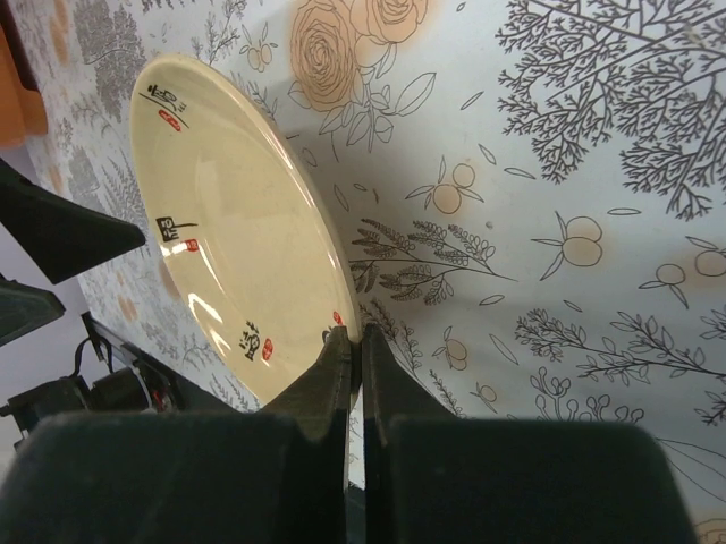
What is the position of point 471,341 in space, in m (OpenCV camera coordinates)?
(0.041, 0.024, 0.168)

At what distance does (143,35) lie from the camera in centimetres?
27.5

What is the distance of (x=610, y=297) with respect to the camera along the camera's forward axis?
125mm

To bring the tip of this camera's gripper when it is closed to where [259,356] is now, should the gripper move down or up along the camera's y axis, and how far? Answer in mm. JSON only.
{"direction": "down", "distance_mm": 20}

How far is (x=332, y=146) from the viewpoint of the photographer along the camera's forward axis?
18.6cm

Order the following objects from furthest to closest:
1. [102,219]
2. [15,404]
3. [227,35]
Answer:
[15,404], [102,219], [227,35]

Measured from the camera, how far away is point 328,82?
6.90 inches

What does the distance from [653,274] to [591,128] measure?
0.041 meters

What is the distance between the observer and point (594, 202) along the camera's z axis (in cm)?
12.0

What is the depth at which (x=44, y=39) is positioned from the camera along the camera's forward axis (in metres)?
0.424

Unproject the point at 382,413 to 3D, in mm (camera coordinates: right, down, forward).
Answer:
(3, 23, 76)

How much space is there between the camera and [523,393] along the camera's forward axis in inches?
6.25

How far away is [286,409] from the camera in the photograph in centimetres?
7.8

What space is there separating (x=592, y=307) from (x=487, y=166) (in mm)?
53

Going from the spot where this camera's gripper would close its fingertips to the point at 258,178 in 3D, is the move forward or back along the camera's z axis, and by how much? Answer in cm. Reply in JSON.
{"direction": "forward", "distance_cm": 1.9}

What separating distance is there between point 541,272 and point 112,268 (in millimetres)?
541

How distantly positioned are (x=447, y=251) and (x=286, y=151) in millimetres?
72

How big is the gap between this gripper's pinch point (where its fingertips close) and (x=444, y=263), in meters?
0.042

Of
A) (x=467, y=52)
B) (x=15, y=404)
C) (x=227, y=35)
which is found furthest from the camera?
(x=15, y=404)

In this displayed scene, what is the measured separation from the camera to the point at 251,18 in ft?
0.644

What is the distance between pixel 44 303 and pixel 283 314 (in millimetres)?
105

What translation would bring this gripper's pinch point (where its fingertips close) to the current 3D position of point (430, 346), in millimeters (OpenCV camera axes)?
(29, 10, 35)

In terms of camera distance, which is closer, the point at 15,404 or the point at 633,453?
the point at 633,453

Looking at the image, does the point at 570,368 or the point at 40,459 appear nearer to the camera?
the point at 40,459

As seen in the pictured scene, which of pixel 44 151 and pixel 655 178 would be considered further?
pixel 44 151

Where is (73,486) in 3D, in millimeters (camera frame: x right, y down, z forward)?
(-20, 15, 31)
